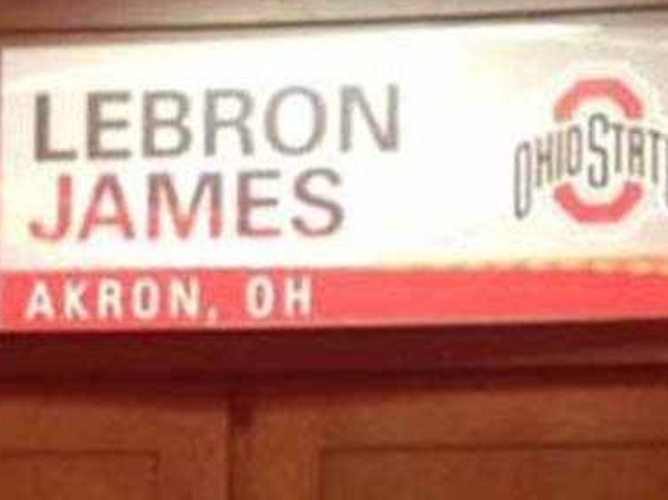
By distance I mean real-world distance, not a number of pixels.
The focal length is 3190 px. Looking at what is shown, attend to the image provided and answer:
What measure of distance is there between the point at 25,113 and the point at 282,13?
0.40 metres

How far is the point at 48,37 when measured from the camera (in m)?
4.56

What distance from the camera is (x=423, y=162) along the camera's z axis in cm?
444

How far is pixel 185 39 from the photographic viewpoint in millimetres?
4523

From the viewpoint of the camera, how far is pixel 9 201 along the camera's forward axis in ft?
14.8

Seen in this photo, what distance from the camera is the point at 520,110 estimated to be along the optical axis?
4.42m

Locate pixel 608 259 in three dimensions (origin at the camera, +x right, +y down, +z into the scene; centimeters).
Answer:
(37, 1, 435)

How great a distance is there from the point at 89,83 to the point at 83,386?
43 centimetres

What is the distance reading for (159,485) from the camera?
14.8 ft

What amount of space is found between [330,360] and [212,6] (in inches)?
21.0

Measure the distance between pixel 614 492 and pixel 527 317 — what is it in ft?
0.87

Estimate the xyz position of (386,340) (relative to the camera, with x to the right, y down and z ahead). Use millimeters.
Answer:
(73, 126, 4437)

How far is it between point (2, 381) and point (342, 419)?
0.49 m

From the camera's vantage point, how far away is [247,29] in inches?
178

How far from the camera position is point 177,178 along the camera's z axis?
4502 mm

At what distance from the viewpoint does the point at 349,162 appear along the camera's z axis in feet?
14.6

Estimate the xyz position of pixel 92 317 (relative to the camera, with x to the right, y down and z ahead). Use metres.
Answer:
(-0.34, 0.10, 4.49)

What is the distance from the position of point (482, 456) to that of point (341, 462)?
0.66 ft
